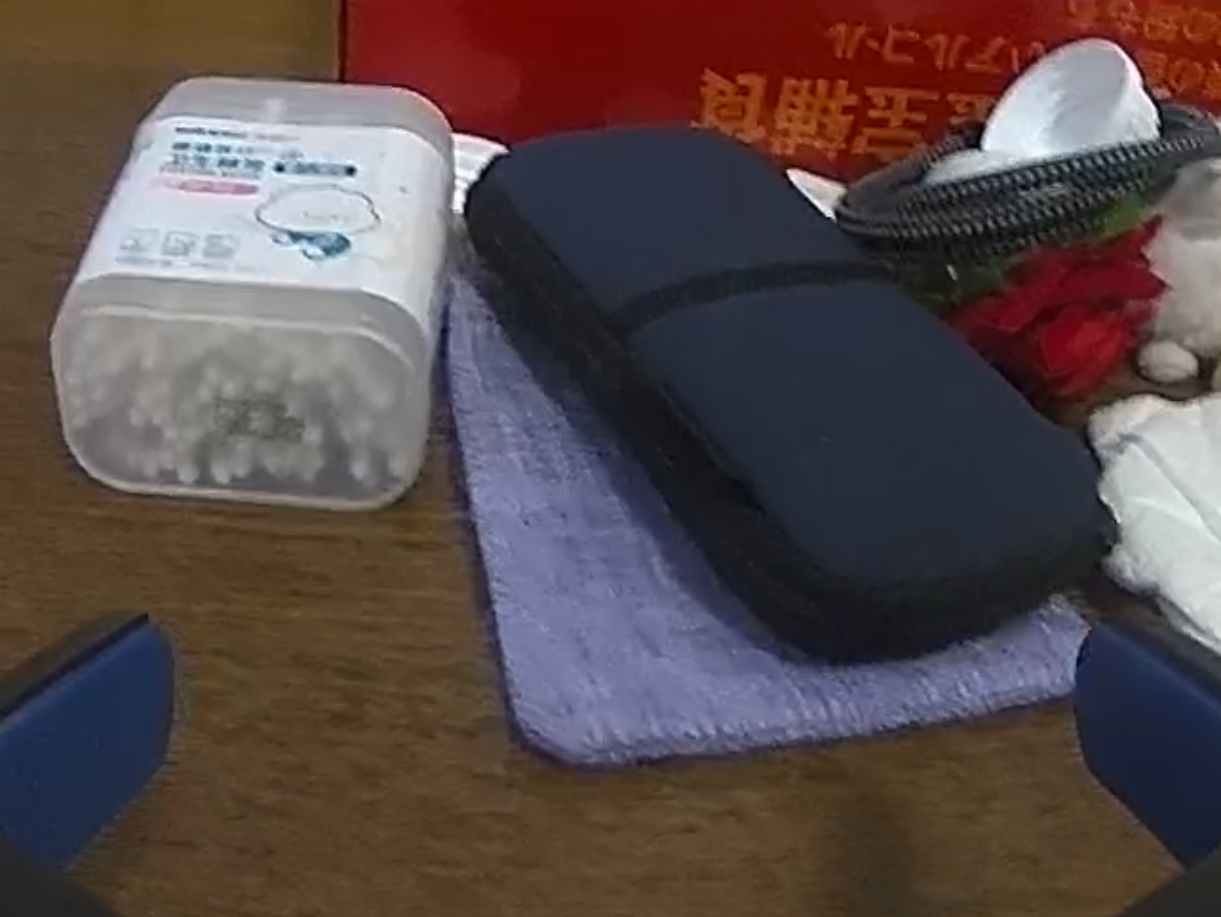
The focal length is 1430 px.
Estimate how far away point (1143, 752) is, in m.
0.125
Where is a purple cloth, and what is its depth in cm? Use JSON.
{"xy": [615, 640], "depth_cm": 21.2}
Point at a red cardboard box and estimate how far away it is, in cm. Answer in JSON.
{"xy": [822, 33], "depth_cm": 34.3}
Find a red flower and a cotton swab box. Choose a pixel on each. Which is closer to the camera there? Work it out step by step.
Red flower: at (1077, 316), depth ≈ 27.1 cm
Cotton swab box: at (255, 316), depth ≈ 22.4 cm
Comparison: 22.4 < 27.1
Answer: cotton swab box
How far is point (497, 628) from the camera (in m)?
0.214
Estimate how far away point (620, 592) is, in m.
0.221
